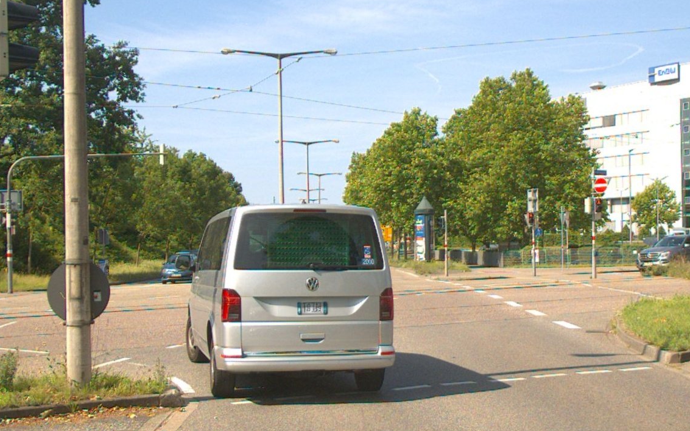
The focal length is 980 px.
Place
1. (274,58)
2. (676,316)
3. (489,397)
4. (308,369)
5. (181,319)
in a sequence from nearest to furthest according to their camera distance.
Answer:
(308,369) < (489,397) < (676,316) < (181,319) < (274,58)

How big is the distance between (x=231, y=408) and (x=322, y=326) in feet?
3.84

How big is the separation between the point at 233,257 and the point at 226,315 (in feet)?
1.75

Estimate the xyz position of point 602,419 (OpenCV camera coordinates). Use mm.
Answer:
(2361, 1780, 8905)

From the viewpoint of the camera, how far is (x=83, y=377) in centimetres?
943

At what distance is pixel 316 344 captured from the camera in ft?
31.1

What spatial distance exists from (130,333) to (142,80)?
4461cm

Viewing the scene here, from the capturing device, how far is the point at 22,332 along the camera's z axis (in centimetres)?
1938

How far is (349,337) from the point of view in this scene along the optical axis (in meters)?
9.59

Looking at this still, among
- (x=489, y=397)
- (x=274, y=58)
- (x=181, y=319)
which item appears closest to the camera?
(x=489, y=397)

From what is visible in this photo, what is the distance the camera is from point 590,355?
1412 cm

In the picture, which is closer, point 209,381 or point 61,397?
point 61,397

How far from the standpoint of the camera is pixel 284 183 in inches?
1797

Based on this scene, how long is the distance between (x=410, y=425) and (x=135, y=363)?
620 centimetres

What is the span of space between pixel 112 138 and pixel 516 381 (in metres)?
54.0

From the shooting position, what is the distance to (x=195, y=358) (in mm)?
14297

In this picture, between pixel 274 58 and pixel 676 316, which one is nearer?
pixel 676 316

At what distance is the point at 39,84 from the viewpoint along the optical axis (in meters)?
55.2

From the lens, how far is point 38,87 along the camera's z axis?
57.0 metres

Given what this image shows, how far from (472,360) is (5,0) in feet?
28.6

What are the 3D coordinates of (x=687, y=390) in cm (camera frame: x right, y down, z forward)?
(380, 185, 1081)

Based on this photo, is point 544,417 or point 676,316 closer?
point 544,417

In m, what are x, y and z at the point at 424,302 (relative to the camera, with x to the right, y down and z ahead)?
(2.14, 2.22, 26.21)
